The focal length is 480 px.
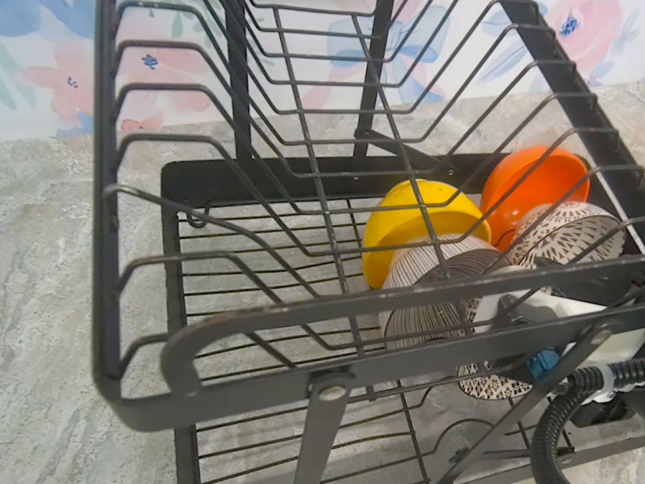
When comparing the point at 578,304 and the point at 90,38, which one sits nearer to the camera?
the point at 578,304

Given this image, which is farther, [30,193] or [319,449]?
[30,193]

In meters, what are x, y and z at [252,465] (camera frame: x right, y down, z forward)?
(-0.049, 0.153, 0.352)

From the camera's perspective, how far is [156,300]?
432 millimetres

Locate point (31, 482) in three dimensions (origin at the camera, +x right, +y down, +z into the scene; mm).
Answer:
(-184, 149, 345)

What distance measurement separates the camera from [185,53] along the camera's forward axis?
521mm

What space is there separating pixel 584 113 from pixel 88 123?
468mm

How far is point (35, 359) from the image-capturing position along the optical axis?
1.303 ft

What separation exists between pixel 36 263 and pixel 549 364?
0.41 m

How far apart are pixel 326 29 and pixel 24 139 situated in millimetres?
297

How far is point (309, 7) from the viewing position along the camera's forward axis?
20.50 inches

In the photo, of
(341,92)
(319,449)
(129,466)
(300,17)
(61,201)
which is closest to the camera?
(319,449)

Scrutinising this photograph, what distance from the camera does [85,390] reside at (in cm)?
38.5

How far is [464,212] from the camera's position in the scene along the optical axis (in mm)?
366

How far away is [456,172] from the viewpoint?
1.561ft

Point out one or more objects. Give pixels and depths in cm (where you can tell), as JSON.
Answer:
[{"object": "lattice bowl", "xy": [574, 234], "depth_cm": 36.6}, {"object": "black wire dish rack", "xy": [136, 268]}, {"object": "orange bowl", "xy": [533, 181]}, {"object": "yellow bowl", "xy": [418, 216]}, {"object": "mosaic bowl", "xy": [492, 387]}, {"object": "striped bowl", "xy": [420, 323]}]

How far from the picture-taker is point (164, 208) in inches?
16.01

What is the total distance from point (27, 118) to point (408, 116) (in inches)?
14.70
